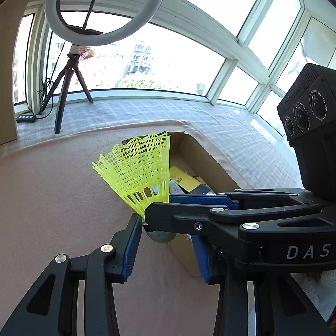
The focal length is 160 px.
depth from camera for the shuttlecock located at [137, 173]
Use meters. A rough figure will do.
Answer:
Roughly 0.11 m.
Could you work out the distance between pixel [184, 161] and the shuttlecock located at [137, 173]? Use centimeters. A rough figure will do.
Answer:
Roughly 29 cm.
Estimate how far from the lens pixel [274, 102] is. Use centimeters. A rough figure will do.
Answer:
Roughly 122 cm.
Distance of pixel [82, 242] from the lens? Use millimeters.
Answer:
Roughly 189 mm.
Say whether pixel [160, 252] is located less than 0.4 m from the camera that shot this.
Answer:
Yes.
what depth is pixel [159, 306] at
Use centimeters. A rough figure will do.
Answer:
Roughly 16 cm.
